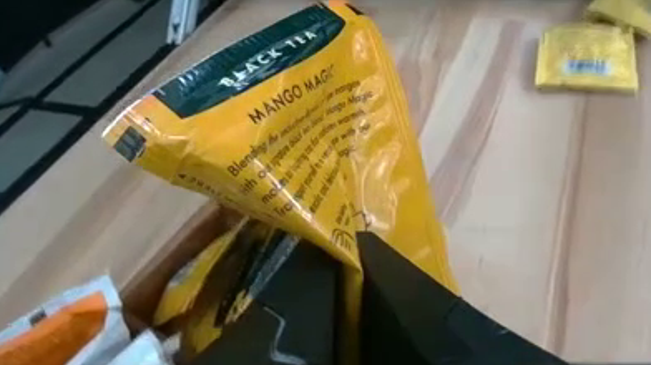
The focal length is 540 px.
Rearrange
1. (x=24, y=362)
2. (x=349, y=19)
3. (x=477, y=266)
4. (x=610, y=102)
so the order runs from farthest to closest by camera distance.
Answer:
(x=610, y=102), (x=477, y=266), (x=24, y=362), (x=349, y=19)

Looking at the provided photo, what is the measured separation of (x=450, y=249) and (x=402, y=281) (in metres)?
0.224

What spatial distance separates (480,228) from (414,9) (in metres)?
0.276

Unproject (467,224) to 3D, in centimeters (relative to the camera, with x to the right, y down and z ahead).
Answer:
(8.0, 2.4, 30.9)

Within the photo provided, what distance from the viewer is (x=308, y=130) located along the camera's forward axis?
9.9cm

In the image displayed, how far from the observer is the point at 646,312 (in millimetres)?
253

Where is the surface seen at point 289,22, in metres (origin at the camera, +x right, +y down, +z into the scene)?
(-0.007, -0.032, 0.106)

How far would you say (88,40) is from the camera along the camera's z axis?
278.8 cm

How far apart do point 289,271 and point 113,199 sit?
1.078 feet

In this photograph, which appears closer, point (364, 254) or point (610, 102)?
point (364, 254)

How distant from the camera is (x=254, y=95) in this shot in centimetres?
9.2

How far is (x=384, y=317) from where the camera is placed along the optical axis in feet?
0.256

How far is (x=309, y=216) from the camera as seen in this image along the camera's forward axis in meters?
0.091

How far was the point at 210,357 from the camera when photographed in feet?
0.198

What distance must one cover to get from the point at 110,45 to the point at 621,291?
2.831m

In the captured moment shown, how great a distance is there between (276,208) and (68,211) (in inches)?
13.38

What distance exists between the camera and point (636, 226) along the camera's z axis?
289 mm

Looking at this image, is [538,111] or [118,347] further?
[538,111]

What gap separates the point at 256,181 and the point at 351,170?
0.078ft

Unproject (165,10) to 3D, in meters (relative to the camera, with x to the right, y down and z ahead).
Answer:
(-0.194, -0.208, 0.639)

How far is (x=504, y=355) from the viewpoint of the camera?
0.203 ft

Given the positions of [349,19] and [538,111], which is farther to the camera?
[538,111]

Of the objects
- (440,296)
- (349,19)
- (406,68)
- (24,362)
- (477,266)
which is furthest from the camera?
(406,68)
